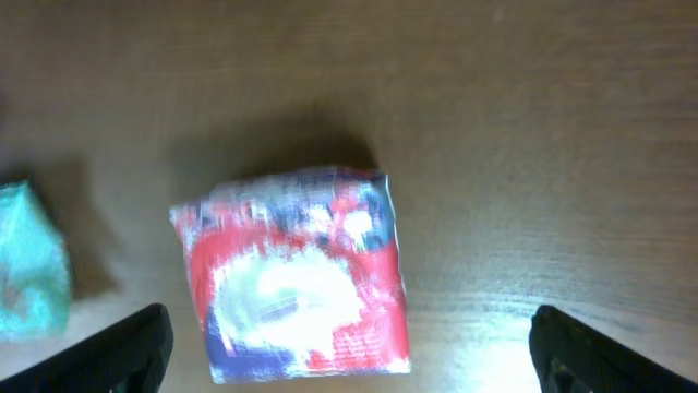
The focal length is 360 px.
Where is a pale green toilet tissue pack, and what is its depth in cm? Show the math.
Position in the image: (35, 263)
Opposite edges: (35, 197), (35, 336)
Span in the image = 336 - 197 = 139 px
Physical span ≈ 10.4 cm
Depth = focal length * physical span / span in the image = 360 * 10.4 / 139 = 26.9 cm
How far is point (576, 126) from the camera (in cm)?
22.1
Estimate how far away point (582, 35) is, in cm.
21.1
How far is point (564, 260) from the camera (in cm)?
24.0
